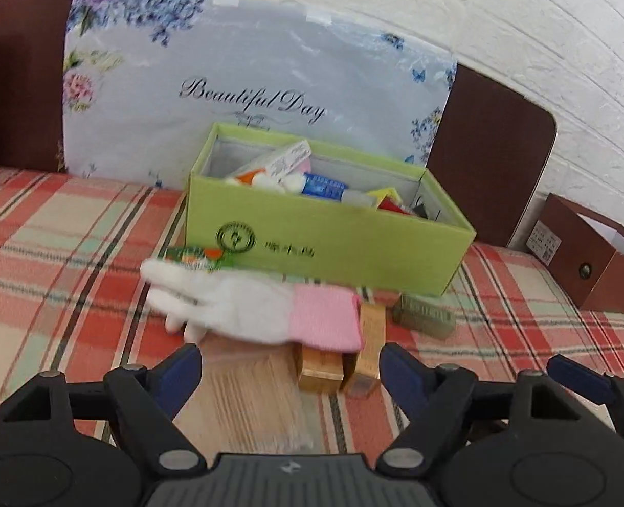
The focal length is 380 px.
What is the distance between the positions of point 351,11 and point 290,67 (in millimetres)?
108

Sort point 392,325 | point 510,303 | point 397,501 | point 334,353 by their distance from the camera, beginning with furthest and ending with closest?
1. point 510,303
2. point 392,325
3. point 334,353
4. point 397,501

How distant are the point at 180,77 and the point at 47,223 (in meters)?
0.223

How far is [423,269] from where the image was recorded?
37.9 cm

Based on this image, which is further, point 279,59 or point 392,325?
point 279,59

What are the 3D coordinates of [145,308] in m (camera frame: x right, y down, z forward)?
(-0.135, 0.045, 0.287)

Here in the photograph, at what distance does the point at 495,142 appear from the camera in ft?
1.605

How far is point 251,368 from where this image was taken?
0.889 feet

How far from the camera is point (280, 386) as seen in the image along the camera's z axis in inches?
10.41

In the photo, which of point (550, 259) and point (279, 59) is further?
point (550, 259)

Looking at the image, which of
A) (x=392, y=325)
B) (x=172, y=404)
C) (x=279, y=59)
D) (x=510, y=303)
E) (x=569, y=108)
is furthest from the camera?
(x=569, y=108)

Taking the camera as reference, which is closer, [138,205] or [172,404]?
[172,404]

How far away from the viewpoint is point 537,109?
0.466 m

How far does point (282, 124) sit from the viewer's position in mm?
443

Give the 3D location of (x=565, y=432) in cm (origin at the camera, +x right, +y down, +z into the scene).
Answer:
(5.3, 3.6, 5.9)

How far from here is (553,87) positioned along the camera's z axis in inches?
18.45

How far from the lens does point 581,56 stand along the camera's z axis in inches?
17.26

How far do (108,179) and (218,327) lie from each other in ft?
1.060

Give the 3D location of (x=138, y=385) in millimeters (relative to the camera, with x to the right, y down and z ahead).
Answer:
(-44, 33, 85)

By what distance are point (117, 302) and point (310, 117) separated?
0.304 meters

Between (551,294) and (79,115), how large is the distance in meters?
0.696

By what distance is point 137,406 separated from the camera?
0.075 metres

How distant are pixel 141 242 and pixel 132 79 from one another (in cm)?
20.3
